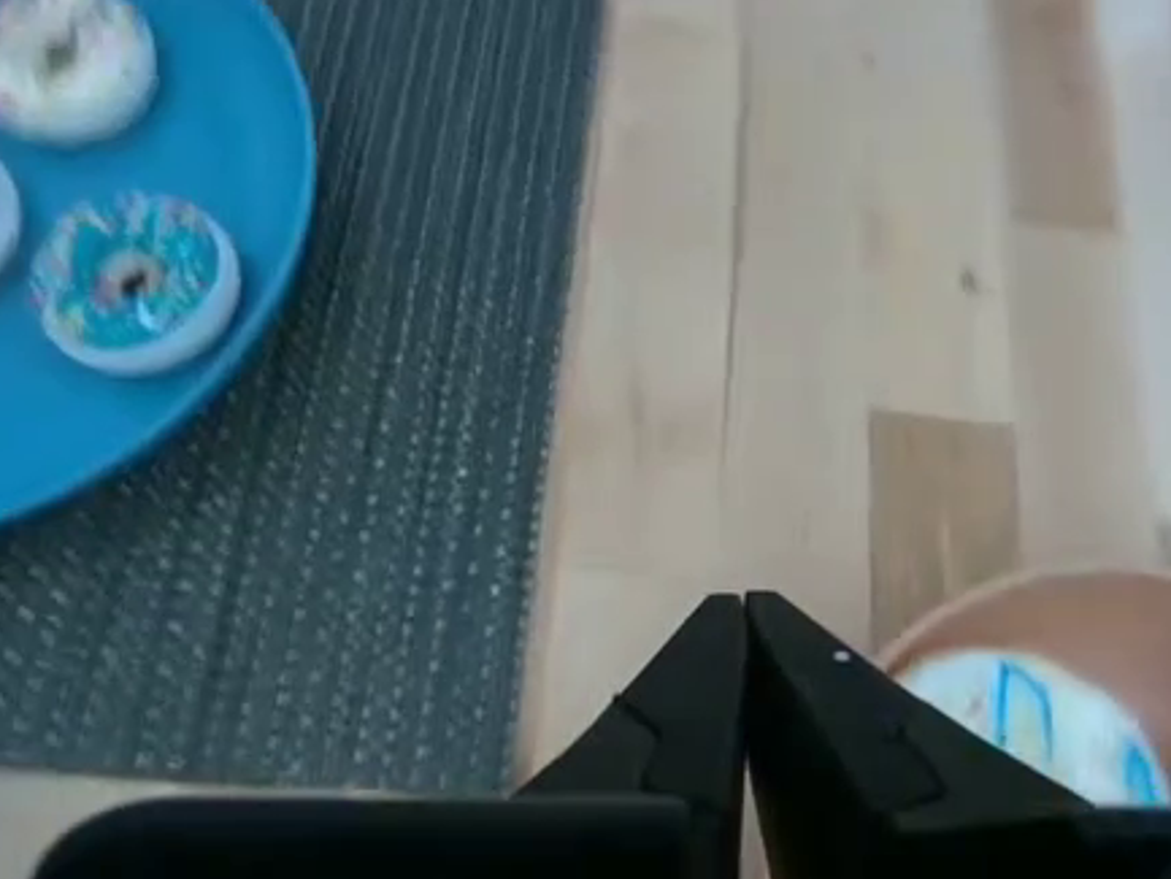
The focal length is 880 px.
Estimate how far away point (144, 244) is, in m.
0.226
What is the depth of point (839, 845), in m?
0.066
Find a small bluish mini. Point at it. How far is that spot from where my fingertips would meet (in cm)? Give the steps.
Where the fingertips would meet: at (750, 641), depth ≈ 11.0 cm
Small bluish mini: at (136, 271), depth ≈ 22.5 cm
Ahead = object depth - fingertip depth = 22.5 - 11.0 = 11.5 cm
Right of the fingertips ≈ -14.8 cm
Down from the fingertips ≈ -7.5 cm
Total distance = √(ahead² + right² + down²) = √(11.5² + (-14.8)² + (-7.5)²) = 20.2 cm
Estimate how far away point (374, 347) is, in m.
0.255
